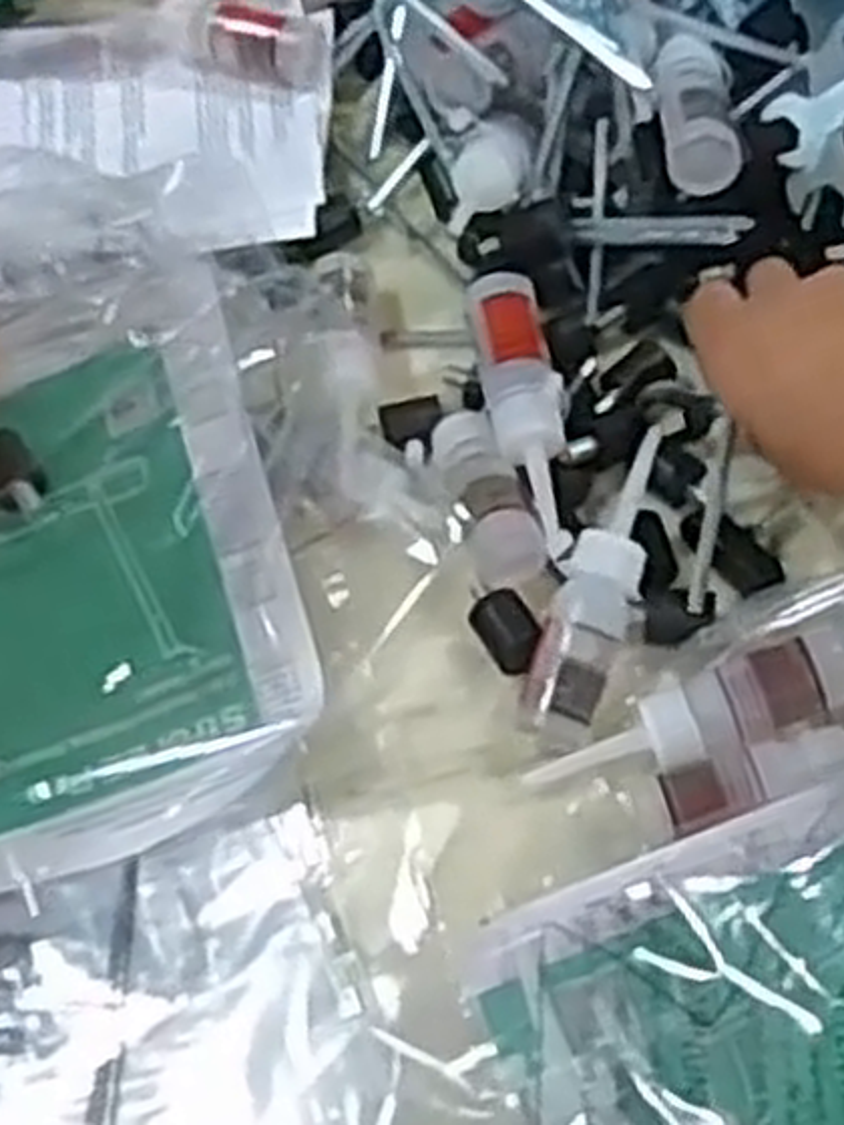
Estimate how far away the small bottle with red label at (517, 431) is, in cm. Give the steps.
Edges: (496, 272), (554, 558)
Actual size: about 10.2 cm
Apparent size = sqrt((554 - 496)^2 + (558 - 272)^2) = 292 px
Focal length: about 1590 px
Depth = focal length * actual size / apparent size = 1590 * 10.2 / 292 = 55.5 cm
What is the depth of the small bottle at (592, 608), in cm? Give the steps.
Edges: (653, 424), (571, 749)
Actual size: about 11.2 cm
Apparent size = sqrt((653 - 571)^2 + (749 - 424)^2) = 335 px
Depth = focal length * actual size / apparent size = 1590 * 11.2 / 335 = 53.2 cm
